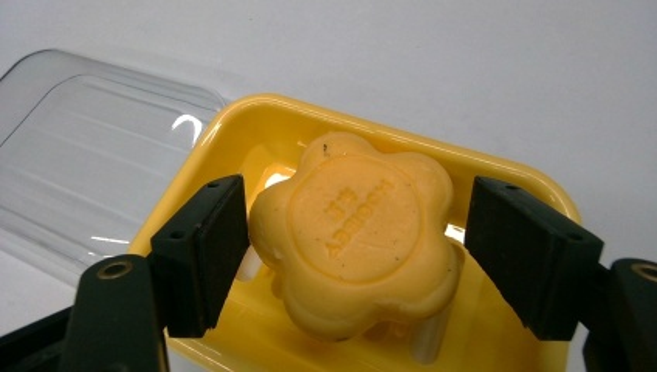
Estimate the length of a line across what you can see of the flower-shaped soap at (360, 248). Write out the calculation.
Actual span: about 5.7 cm
Edge pixels: (330, 133), (379, 319)
Apparent span = sqrt((379 - 330)^2 + (319 - 133)^2) = 192 px
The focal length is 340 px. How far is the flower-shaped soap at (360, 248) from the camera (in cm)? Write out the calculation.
Distance = focal length * actual span / apparent span = 340 * 5.7 / 192 = 10.1 cm
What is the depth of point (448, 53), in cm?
17.6
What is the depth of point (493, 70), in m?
0.168
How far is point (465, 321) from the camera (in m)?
0.115
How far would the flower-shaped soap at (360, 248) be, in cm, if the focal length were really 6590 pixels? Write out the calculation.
Distance = focal length * actual span / apparent span = 6590 * 5.7 / 192 = 195.6 cm
